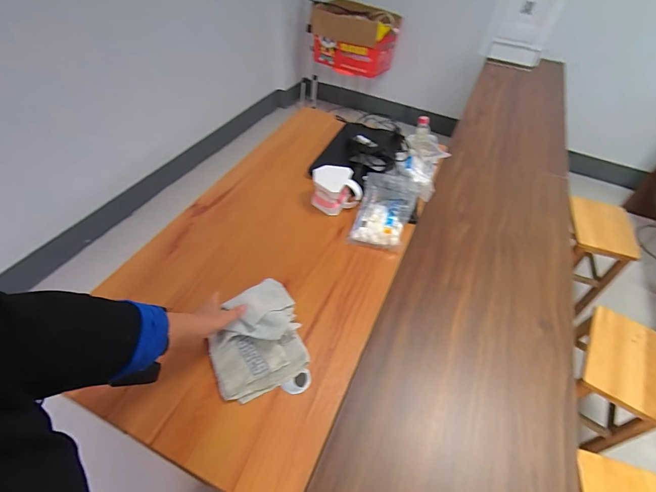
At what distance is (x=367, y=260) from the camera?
860 millimetres

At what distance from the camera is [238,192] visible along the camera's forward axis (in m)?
1.006

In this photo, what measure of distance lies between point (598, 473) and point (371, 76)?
7.944 feet

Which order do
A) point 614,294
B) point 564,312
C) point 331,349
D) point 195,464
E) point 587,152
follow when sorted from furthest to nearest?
point 587,152
point 614,294
point 564,312
point 331,349
point 195,464

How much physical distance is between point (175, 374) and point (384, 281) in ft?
1.568

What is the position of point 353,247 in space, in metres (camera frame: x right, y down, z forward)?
(0.065, 0.005, 0.895)

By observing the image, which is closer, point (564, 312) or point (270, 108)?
point (564, 312)

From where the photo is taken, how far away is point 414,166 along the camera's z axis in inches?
40.74

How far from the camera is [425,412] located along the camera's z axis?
24.87 inches

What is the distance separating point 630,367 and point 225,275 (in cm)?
118.5

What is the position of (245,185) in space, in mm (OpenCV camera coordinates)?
(-240, -177, 1027)

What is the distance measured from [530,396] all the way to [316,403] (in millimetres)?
399

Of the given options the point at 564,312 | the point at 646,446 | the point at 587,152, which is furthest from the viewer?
the point at 587,152

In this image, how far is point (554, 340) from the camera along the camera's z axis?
75.4cm

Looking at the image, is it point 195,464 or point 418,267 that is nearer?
point 195,464

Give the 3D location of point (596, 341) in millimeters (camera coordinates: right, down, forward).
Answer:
(828, 295, 1082)

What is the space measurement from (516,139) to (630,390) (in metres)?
0.879

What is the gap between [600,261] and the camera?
1.420 metres

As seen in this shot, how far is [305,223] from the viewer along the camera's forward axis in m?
0.949

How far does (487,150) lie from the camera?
3.942ft

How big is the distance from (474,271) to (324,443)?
51.8 centimetres

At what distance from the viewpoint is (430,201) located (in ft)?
3.297

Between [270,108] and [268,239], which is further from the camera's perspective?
[270,108]
